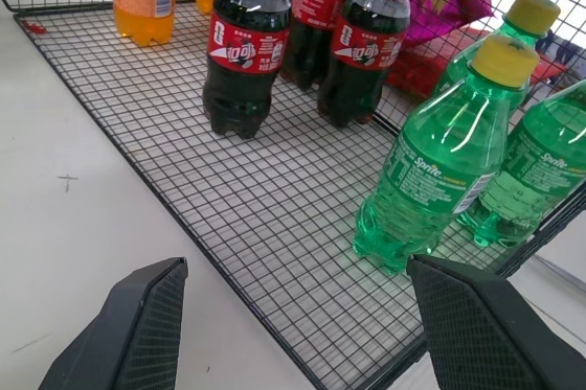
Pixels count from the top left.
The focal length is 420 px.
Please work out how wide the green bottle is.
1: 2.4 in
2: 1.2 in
1
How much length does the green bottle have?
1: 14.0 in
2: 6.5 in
2
